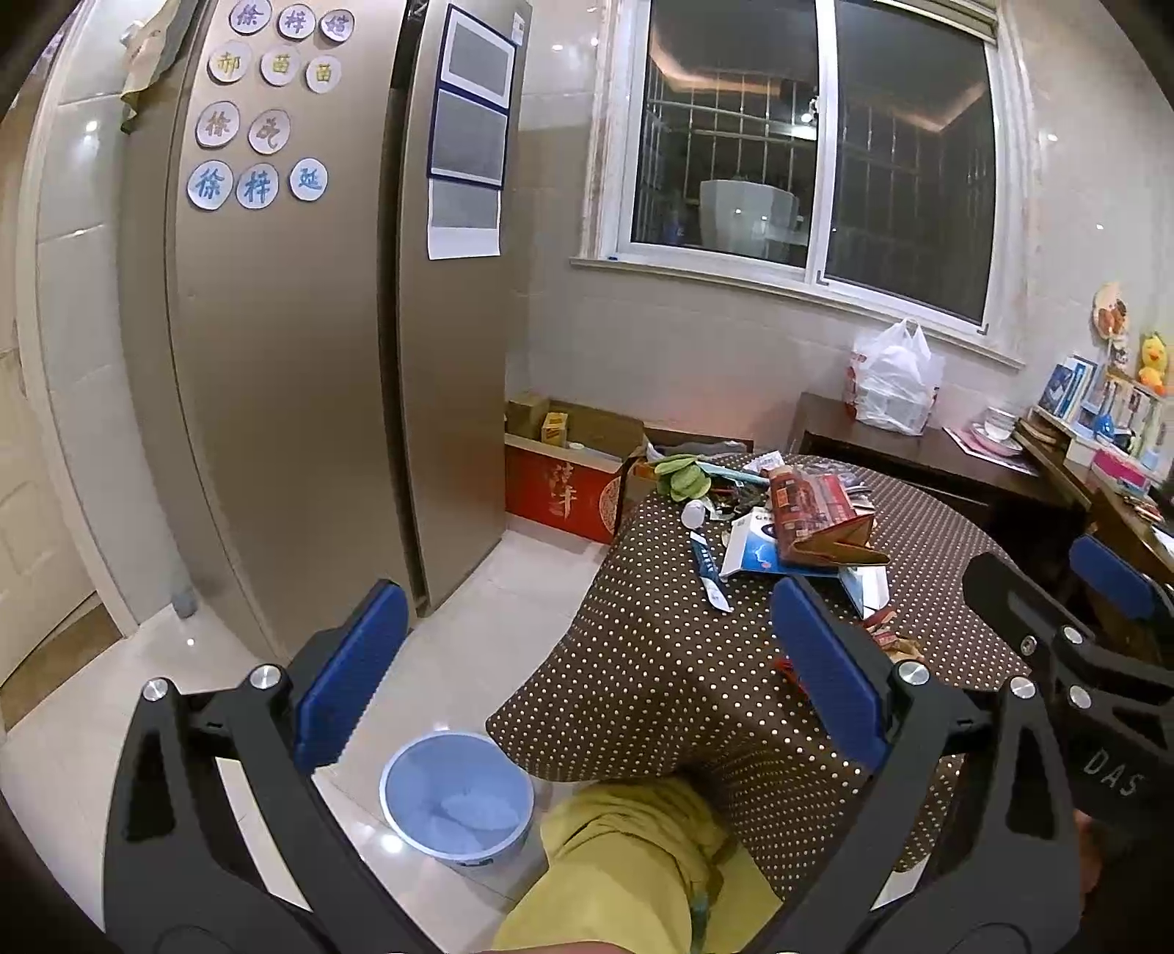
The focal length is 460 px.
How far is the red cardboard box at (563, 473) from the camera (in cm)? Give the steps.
Real size ≈ 46.1 cm
Opposite edges: (547, 525), (585, 406)
Size in the image = √((585 − 547)² + (525 − 406)²) = 125 px
Distance = focal length × real size / size in the image = 460 × 46.1 / 125 = 169.6 cm
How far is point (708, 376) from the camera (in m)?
1.47
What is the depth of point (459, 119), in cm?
79.2
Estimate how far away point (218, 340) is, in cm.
49.2
